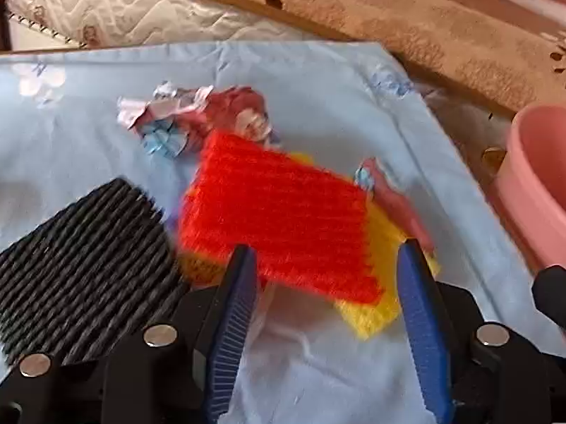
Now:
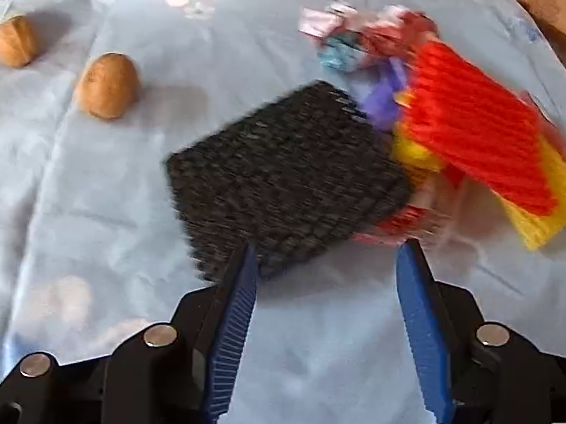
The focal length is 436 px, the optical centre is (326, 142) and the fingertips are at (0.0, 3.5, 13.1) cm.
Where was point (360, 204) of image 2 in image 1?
[137, 311]
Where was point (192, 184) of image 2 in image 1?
[6, 286]
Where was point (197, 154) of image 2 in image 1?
[12, 257]
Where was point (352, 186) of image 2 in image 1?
[133, 292]
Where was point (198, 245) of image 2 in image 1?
[8, 344]
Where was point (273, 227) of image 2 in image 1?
[64, 331]
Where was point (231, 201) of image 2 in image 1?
[33, 304]
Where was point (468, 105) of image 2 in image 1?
[259, 198]
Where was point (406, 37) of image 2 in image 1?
[216, 121]
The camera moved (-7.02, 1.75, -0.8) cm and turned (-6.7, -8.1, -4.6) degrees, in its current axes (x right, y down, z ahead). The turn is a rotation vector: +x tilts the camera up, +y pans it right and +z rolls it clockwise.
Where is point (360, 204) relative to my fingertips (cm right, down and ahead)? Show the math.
Same point in image 1: (137, 311)
Lens distortion: too large to triangulate
Depth by eye ≈ 17.8 cm
Right of the camera = (x - centre x) * depth / focal length = (360 - 326) * 17.8 / 436 = 1.4 cm
Down from the camera = (y - centre y) * depth / focal length = (204 - 142) * 17.8 / 436 = 2.5 cm
From the fingertips = (right, down, depth) - fingertips = (1.4, 2.5, 17.8) - (0.0, 3.5, 13.1) = (1.4, -1.0, 4.7) cm
Between the fingers? no
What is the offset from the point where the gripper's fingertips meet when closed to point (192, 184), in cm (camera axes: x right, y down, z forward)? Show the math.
Same point in image 1: (6, 286)
Lens distortion: too large to triangulate
Depth by eye ≈ 19.1 cm
Right of the camera ≈ -6.1 cm
Down from the camera ≈ 1.9 cm
From the fingertips = (right, down, depth) - fingertips = (-6.1, 1.9, 19.1) - (0.0, 3.5, 13.1) = (-6.1, -1.6, 6.0) cm
Between the fingers? no
